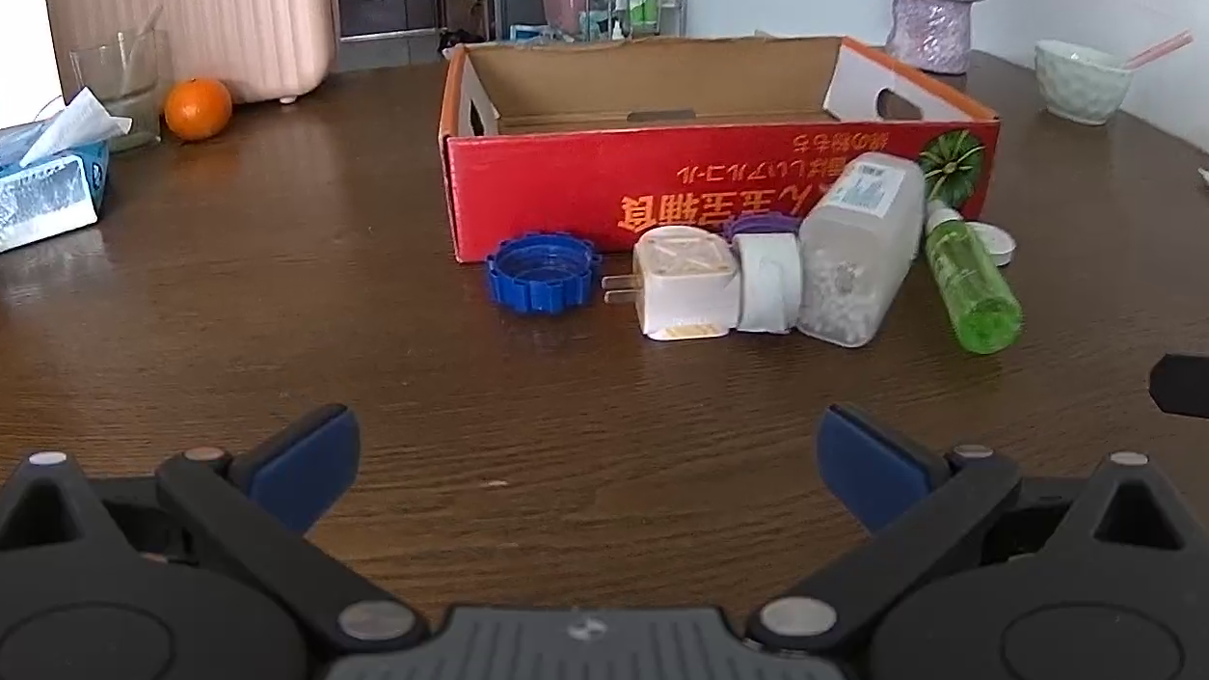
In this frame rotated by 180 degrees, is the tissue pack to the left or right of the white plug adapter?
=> right
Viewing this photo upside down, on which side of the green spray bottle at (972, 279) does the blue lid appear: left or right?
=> right
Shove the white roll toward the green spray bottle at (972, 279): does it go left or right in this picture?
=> right
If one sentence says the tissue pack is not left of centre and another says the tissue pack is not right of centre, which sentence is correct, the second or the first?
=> the second
